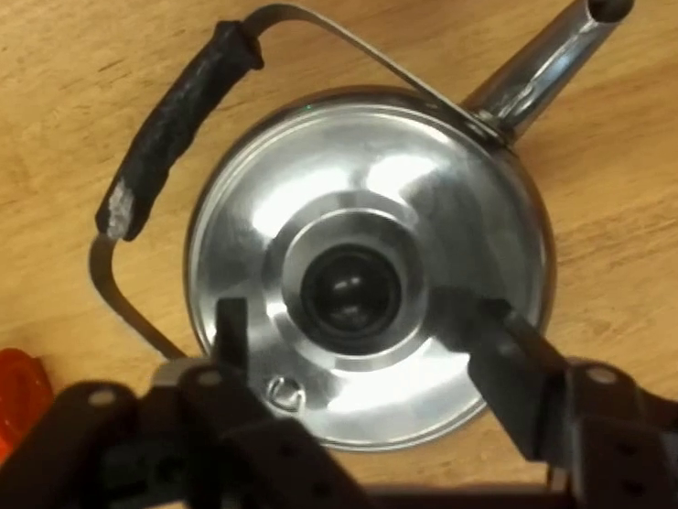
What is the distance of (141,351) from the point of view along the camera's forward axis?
271 millimetres

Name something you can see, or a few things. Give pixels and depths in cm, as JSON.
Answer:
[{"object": "silver lid", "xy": [374, 405], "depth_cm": 18.4}]

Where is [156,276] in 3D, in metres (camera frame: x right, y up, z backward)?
(-0.075, -0.009, -0.268)

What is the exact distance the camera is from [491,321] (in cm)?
16.6

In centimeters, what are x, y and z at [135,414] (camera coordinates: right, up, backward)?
(-3.5, -2.8, -11.2)

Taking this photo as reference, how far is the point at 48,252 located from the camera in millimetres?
271

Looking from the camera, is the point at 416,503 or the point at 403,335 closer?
the point at 416,503

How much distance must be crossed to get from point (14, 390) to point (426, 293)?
0.172 metres

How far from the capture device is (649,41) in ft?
0.821

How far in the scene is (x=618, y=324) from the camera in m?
0.258

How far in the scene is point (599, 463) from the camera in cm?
9.9

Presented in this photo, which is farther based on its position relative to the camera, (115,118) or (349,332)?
(115,118)

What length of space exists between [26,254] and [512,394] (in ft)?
0.689

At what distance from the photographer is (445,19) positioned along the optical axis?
25.4cm

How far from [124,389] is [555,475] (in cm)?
8.5

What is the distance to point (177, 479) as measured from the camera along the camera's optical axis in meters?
0.113

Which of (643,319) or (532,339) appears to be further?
(643,319)

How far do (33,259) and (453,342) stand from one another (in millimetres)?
185
